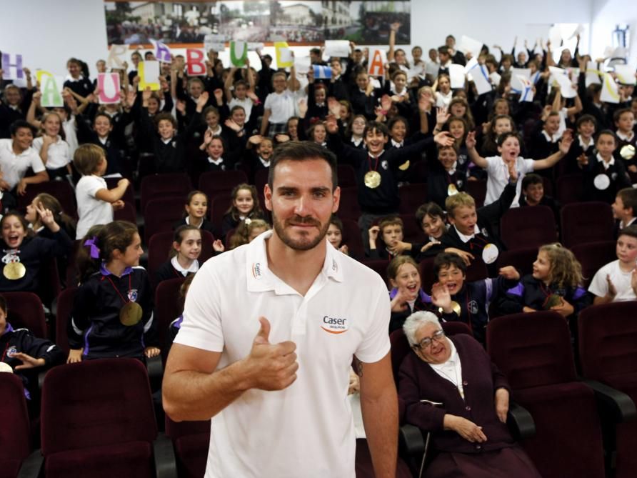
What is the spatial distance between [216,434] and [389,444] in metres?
0.46

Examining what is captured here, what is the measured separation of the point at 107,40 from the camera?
41.3ft

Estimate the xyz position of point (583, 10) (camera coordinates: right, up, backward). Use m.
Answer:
(6.08, 5.24, -15.09)

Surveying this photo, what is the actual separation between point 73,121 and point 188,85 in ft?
4.90

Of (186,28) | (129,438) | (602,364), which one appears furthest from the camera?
(186,28)

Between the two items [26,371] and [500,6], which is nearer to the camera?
[26,371]

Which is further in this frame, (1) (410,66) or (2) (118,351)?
(1) (410,66)

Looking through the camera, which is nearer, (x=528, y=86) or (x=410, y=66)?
(x=528, y=86)

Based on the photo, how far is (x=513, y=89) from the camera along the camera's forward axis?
338 inches

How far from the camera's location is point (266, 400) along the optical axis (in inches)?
59.2

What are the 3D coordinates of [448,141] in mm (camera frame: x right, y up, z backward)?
(987, 745, -5018)

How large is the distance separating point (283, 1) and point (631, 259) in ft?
35.5

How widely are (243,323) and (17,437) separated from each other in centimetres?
188

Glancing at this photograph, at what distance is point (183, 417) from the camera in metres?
1.42

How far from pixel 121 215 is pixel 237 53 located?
345 cm

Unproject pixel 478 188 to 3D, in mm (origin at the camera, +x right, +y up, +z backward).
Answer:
(1538, 480, -6324)

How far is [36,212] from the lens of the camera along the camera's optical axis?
14.9ft

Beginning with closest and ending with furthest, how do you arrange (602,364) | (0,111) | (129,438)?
(129,438)
(602,364)
(0,111)

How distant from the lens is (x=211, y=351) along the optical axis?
1.47m

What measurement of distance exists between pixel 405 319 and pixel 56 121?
14.0 ft

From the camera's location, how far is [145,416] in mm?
2940

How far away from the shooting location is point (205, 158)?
693 centimetres

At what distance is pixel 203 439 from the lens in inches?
110
